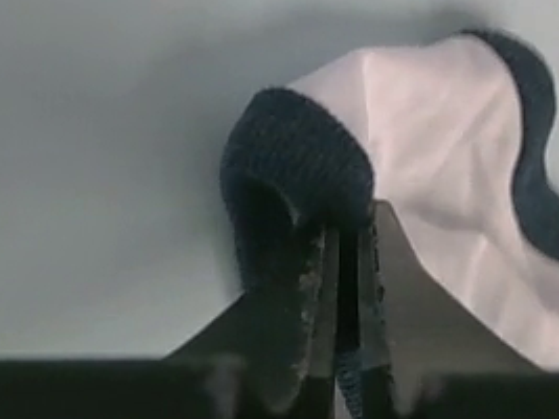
Guess how far the surface at 181,80 is from the lens.
1) 8.2 inches
2) 5.6 inches
3) 11.9 inches
-> 2
what's the real distance the surface at 227,187 to the surface at 277,153
Use inches.
-> 0.4 inches
Are the camera and the surface at 277,153 separated by more than 12 inches?
1) No
2) Yes
-> 1
Estimate the distance between the camera and the surface at 461,329.
1) 3.4 inches
2) 20.3 inches
3) 11.2 inches
4) 6.2 inches
-> 1
In this photo, does the surface at 172,36 lie less than 10 inches from the point the shot was taken from?
1) No
2) Yes
-> 2
Let me check the distance from the surface at 147,164 to the surface at 461,329.
1) 2.9 inches
2) 5.7 inches
-> 1
Any idea how far the surface at 172,36 is from the surface at 132,156?
1) 5.5 inches
2) 0.8 inches
3) 2.9 inches
4) 1.6 inches
-> 2
